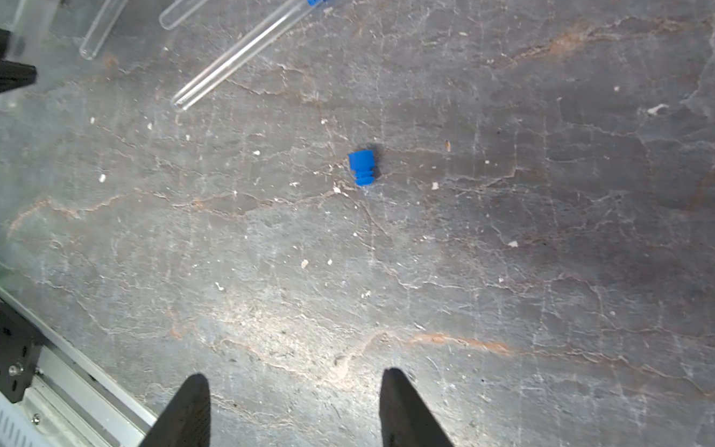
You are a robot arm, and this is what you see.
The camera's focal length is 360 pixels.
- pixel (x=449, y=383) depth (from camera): 24 cm
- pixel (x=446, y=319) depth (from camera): 24 cm
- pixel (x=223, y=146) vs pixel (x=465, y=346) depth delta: 4 cm
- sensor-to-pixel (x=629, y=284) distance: 22 cm
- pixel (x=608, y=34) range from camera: 23 cm
